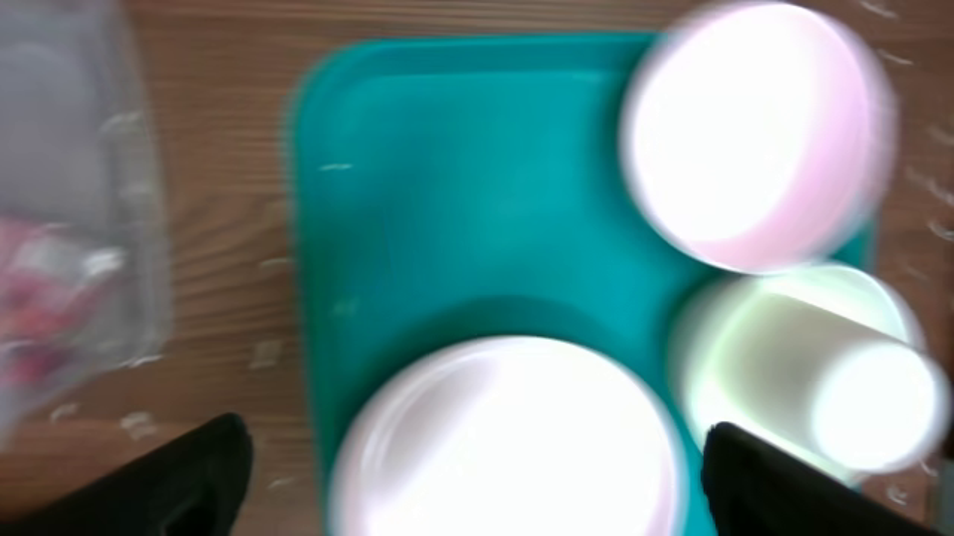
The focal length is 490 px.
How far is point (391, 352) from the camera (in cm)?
26.4
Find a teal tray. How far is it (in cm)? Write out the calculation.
Location: (474, 233)
Opposite edges: (301, 294), (702, 283)
Span in pixels = sqrt((702 - 301)^2 + (294 - 283)^2) = 401 px
Physical span: about 22.1 cm
Depth = focal length * physical span / span in pixels = 490 * 22.1 / 401 = 27.0 cm
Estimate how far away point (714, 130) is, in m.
0.230
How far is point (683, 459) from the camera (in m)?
0.287
